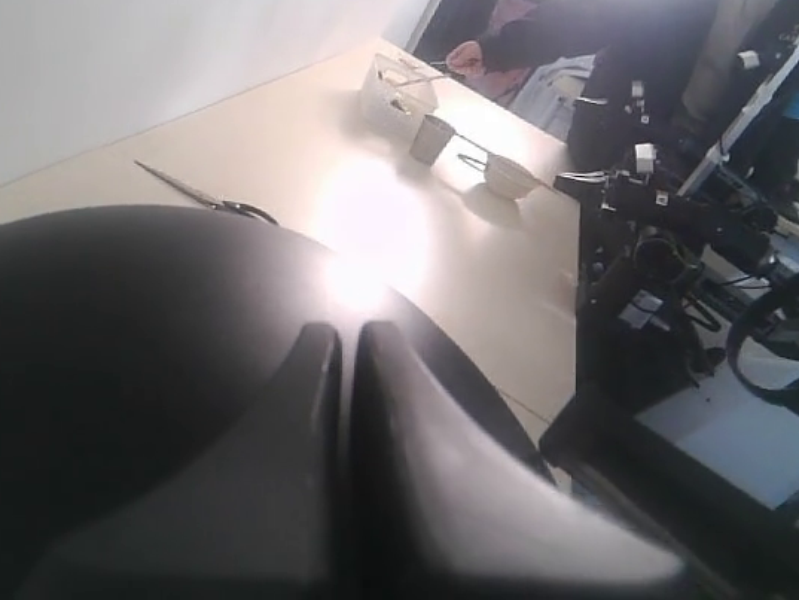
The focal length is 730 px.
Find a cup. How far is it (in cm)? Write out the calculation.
Location: (436, 131)
Edge pixels: (421, 161), (442, 119)
Span in pixels = sqrt((442 - 421)^2 + (161 - 119)^2) = 47 px
True span ≈ 7.8 cm
Distance = focal length * true span / span in pixels = 730 * 7.8 / 47 = 121.1 cm
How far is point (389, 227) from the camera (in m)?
1.007
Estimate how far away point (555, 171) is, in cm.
156.6
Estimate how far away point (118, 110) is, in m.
0.794
